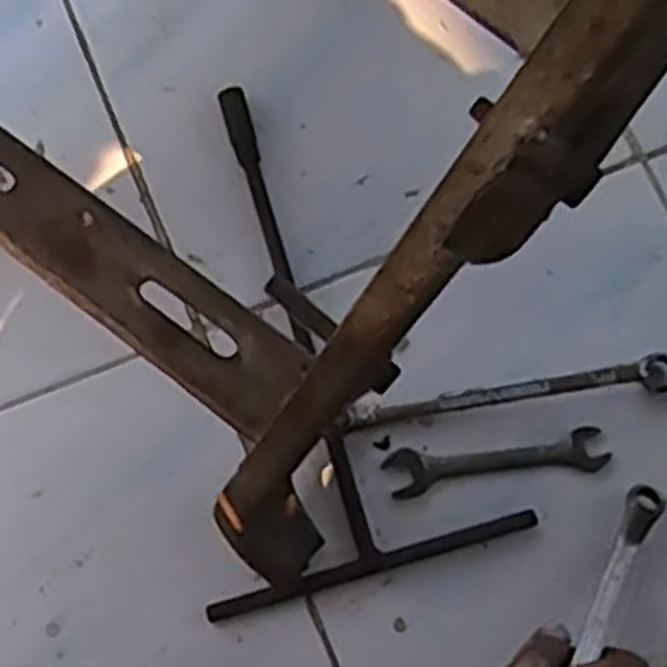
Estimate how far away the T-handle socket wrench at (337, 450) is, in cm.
61.1
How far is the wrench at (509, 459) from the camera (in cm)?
60.1
